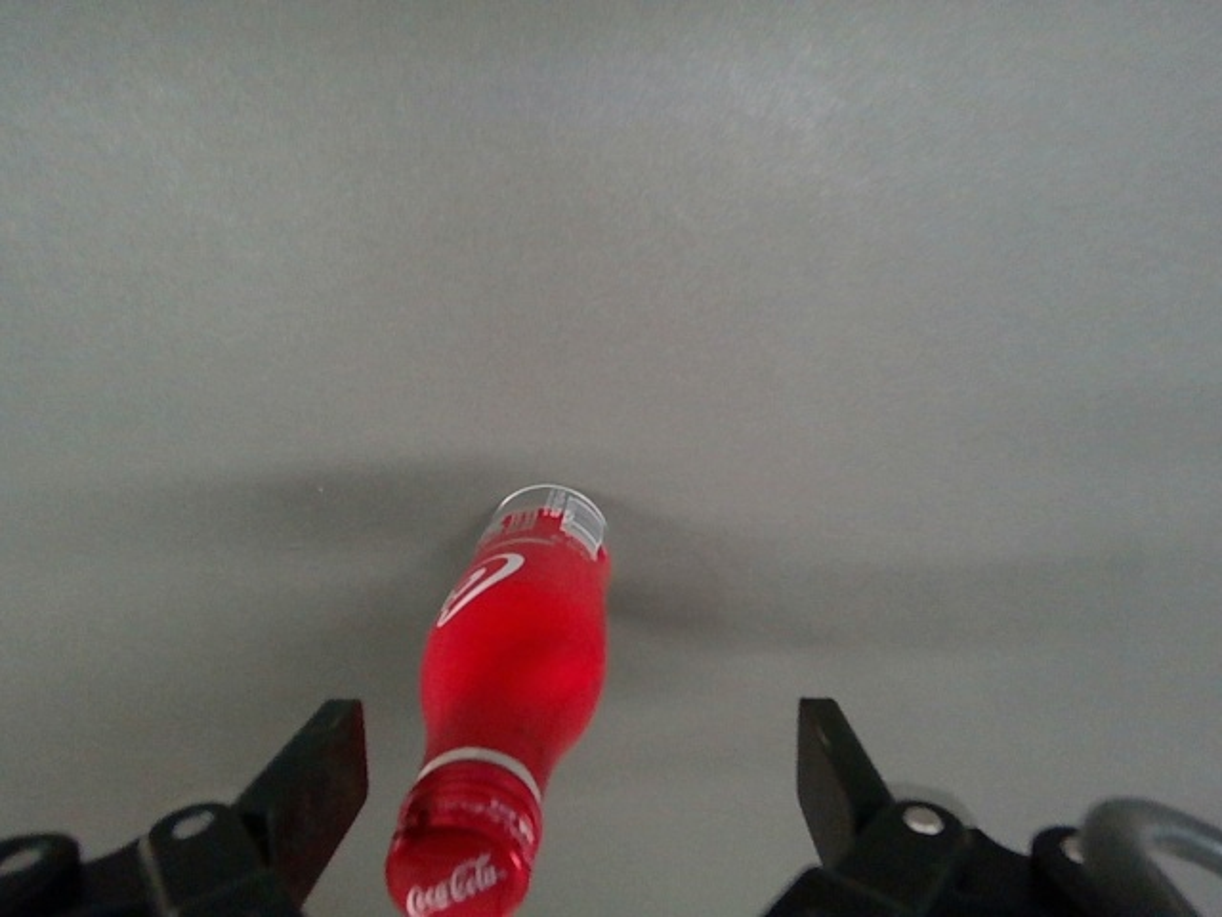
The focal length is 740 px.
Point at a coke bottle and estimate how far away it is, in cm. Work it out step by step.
Position in the image: (516, 650)
Endpoints: (421, 690), (589, 720)
Size in the image = sqrt((589 - 421)^2 + (720 - 690)^2) = 171 px
Actual size ≈ 4.1 cm
Depth = focal length * actual size / size in the image = 740 * 4.1 / 171 = 17.7 cm
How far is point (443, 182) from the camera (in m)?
0.278
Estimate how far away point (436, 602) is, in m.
0.314
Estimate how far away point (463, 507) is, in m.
0.305
